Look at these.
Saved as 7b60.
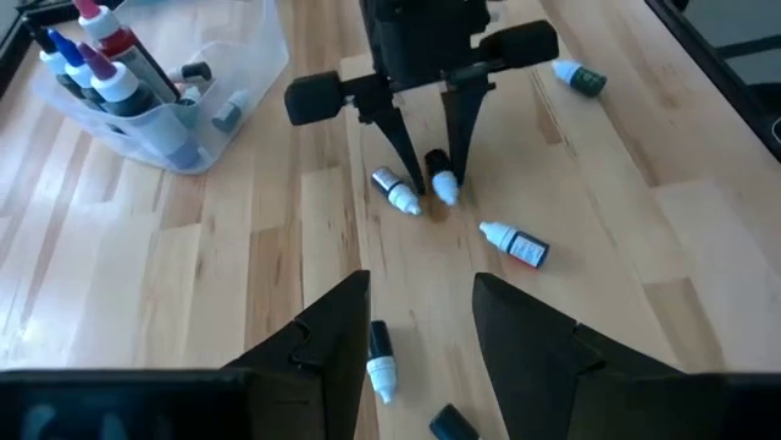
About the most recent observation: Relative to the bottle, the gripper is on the left.
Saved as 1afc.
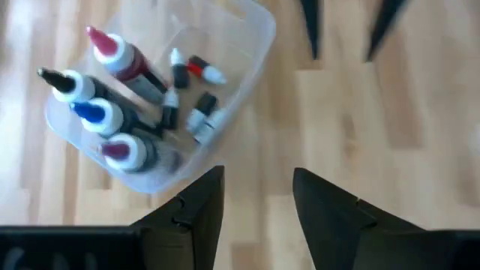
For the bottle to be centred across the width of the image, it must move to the right.
